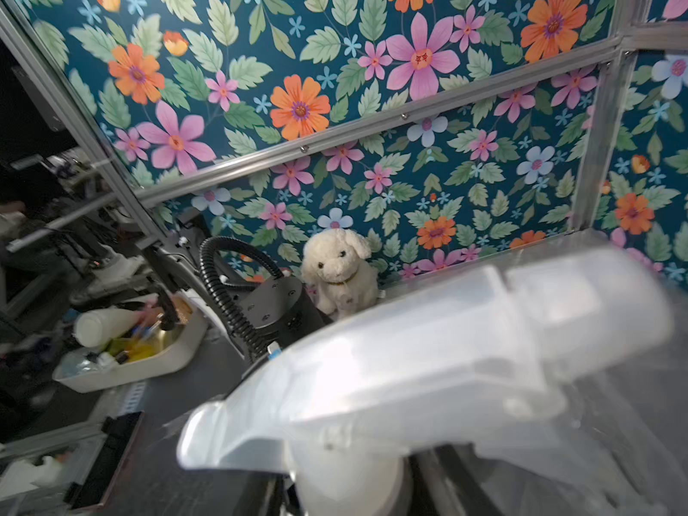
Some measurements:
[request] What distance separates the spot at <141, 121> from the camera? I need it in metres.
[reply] Approximately 0.537 m.
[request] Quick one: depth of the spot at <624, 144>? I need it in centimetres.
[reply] I'd say 62.4 cm.
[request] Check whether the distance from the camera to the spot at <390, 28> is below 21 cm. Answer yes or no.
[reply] No.
